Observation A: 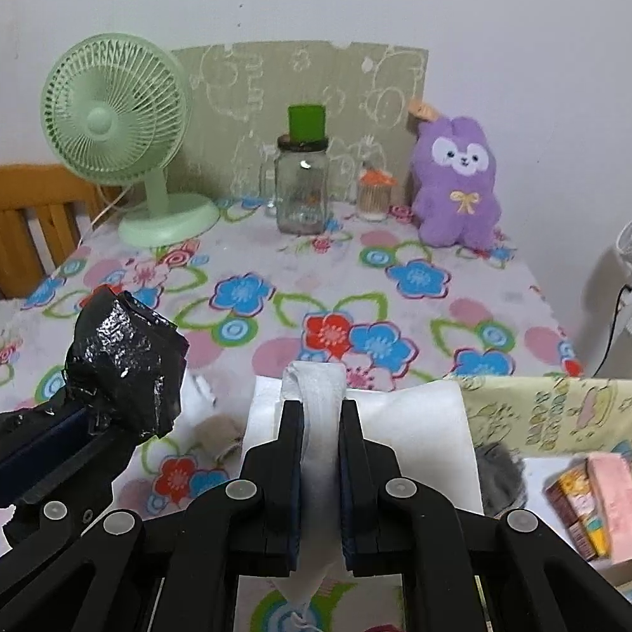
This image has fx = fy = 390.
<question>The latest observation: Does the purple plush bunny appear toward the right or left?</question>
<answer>right</answer>
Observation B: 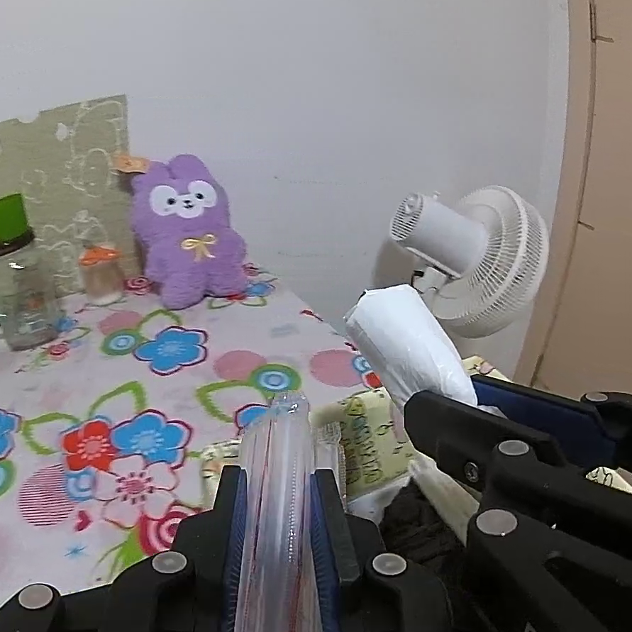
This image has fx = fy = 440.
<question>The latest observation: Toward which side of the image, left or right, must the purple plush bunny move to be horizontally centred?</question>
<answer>right</answer>
